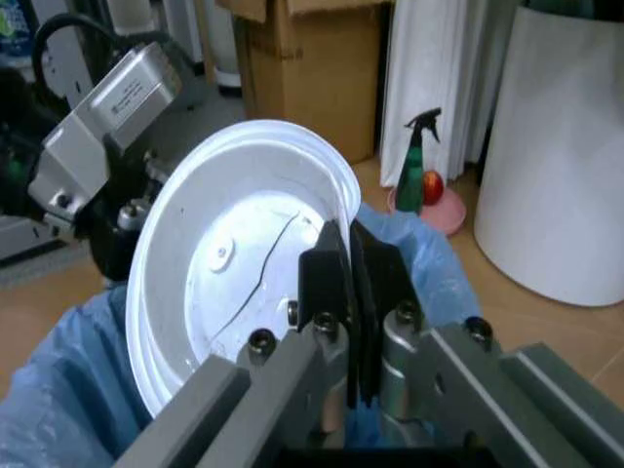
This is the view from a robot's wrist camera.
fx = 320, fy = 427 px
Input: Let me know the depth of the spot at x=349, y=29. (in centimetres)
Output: 91.4 centimetres
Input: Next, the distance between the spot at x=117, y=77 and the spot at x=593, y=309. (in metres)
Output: 0.879 metres
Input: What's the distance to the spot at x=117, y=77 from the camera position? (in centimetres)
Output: 23.4 centimetres
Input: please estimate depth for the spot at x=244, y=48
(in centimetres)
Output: 112.7 centimetres
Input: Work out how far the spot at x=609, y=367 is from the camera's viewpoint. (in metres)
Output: 0.565 metres
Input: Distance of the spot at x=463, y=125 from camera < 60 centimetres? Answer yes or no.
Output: No
